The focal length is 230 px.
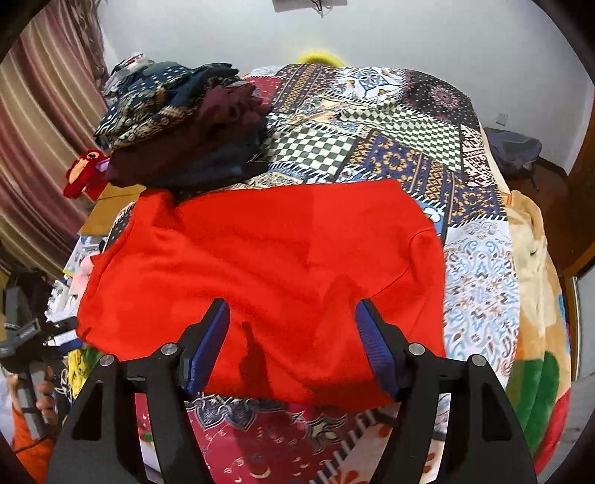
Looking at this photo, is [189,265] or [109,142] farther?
[109,142]

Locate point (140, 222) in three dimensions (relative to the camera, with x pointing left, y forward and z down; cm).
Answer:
(24.3, 31.4, -3.9)

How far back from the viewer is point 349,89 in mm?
486

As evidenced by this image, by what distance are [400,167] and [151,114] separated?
1.295 ft

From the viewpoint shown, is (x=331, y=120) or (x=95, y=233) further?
(x=95, y=233)

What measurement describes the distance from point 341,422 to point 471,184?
16.69 inches

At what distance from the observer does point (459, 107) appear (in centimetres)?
42.4

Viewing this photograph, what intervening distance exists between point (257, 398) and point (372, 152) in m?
0.38

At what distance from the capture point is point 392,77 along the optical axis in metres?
0.48

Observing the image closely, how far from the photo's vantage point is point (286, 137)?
399mm

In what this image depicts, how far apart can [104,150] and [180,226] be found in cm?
21.3

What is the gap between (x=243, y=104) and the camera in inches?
11.99

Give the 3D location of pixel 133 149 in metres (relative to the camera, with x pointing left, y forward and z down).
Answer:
(0.254, 0.285, -0.156)

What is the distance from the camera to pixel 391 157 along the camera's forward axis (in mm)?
338

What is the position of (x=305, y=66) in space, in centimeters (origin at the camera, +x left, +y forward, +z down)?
(-5.1, 59.0, -59.8)

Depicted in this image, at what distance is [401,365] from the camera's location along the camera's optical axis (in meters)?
0.07

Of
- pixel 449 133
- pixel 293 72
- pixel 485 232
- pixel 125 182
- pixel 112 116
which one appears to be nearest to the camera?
pixel 485 232

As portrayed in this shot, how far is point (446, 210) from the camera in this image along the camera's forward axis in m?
0.29

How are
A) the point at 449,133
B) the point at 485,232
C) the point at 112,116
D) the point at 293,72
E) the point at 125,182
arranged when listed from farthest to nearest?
1. the point at 293,72
2. the point at 449,133
3. the point at 125,182
4. the point at 112,116
5. the point at 485,232

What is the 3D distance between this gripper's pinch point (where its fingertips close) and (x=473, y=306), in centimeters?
16.4

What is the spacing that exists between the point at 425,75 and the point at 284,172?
59.2cm

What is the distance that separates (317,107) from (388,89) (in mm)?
216

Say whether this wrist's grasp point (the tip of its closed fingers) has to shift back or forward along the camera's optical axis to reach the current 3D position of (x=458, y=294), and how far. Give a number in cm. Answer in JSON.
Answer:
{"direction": "forward", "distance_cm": 3.8}

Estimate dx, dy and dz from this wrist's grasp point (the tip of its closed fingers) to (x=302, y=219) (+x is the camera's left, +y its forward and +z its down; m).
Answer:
(-0.014, 0.149, -0.069)

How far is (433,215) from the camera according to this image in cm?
28.8

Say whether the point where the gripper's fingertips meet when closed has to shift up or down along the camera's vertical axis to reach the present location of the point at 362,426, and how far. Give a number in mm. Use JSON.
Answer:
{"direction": "down", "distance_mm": 91}
